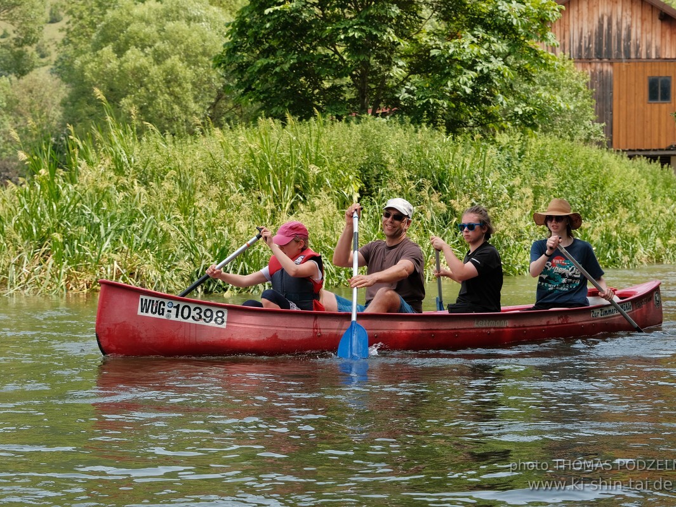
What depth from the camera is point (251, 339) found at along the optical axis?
28.0ft

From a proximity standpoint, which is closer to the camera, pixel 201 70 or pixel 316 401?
pixel 316 401

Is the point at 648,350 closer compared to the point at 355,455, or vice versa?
the point at 355,455

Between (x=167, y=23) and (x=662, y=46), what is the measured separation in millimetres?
18890

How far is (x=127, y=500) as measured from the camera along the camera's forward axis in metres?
4.43

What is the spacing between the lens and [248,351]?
8588 mm

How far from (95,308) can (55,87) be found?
213 ft

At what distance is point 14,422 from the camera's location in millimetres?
6024

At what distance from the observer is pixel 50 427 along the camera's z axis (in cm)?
587

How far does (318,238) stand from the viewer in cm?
1396

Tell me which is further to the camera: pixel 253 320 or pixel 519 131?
pixel 519 131

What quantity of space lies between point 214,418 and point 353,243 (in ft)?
11.7

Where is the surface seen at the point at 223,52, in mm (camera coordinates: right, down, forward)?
(-2429, -4241, 22005)

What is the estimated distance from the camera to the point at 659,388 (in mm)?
7132

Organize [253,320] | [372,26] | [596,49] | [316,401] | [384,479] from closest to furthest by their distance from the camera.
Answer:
[384,479], [316,401], [253,320], [372,26], [596,49]

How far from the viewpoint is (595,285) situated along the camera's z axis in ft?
32.0

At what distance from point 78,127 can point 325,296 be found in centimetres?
2855

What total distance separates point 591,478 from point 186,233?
9152mm

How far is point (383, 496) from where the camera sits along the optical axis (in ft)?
14.7

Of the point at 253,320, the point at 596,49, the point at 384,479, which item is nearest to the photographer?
the point at 384,479

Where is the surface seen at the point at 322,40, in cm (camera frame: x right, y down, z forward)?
(-32, -436, 2125)

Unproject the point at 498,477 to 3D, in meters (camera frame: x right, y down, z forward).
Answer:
(0.74, 1.03, 4.79)

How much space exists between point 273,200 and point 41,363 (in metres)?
7.35
